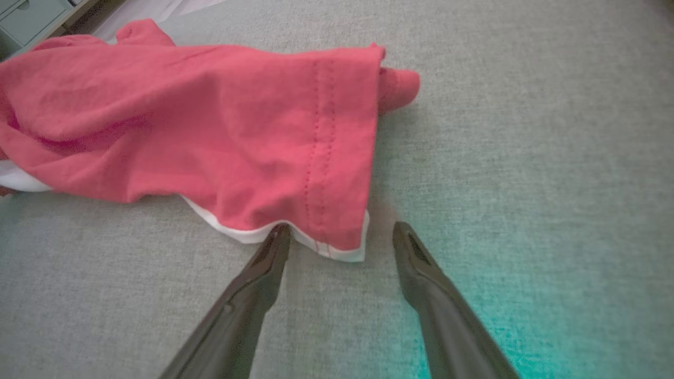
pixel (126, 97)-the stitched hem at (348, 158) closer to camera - The stitched hem at (348, 158).
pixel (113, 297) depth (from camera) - 11.9 centimetres.
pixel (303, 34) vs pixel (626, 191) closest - Pixel (626, 191).
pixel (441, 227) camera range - 9.7 centimetres.
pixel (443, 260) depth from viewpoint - 9.2 centimetres.
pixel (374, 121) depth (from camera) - 8.2 centimetres.
